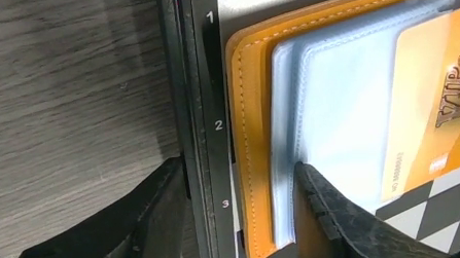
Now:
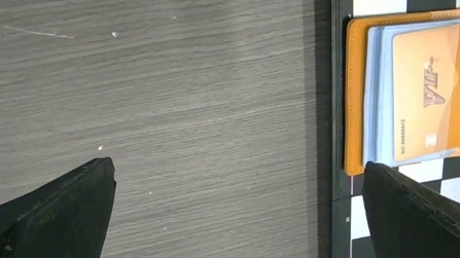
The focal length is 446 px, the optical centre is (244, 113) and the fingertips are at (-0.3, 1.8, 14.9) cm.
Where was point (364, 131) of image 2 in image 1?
[275, 198]
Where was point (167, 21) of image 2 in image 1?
out of view
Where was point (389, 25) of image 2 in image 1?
[312, 27]
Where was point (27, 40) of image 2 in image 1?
out of view
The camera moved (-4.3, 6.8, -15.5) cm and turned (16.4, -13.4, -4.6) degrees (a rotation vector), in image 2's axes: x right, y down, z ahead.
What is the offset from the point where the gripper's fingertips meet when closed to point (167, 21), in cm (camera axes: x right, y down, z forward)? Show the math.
Match in image 1: out of view, so can't triangulate
Depth ≈ 27.0 cm
Right of the camera = (x - centre x) · depth / focal length = (167 - 244) · 27.0 / 446 = -4.7 cm
Down from the camera = (y - centre y) · depth / focal length = (21 - 113) · 27.0 / 446 = -5.6 cm
Offset = (right, down, depth) - fingertips = (-4.7, -5.6, 27.0) - (-0.3, 1.8, 14.9) = (-4.4, -7.4, 12.1) cm
Between the fingers? no
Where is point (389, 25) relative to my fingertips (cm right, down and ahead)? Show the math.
Match in image 1: (312, 27)
Lens distortion: small
Without the rotation = (312, 27) rotated by (-16.4, 13.4, 4.6) degrees = (426, 165)
Parallax in y = 165 - 25 = 140 px
Pixels from centre = 165 - 113 = 52 px
Depth = (focal length · move down - pixels from centre · move ahead) / parallax = (446 · 6.8 - 52 · (-15.5)) / 140 = (3032.8 - (-806)) / 140 = 3838.8 / 140 = 27.4 cm
Right of the camera = (x - centre x) · depth / focal length = (389 - 244) · 27.4 / 446 = 8.9 cm
Down from the camera = (y - centre y) · depth / focal length = (25 - 113) · 27.4 / 446 = -5.4 cm
Offset = (right, down, depth) - fingertips = (8.9, -5.4, 27.4) - (-0.3, 1.8, 14.9) = (9.2, -7.2, 12.5) cm
Between the fingers? no
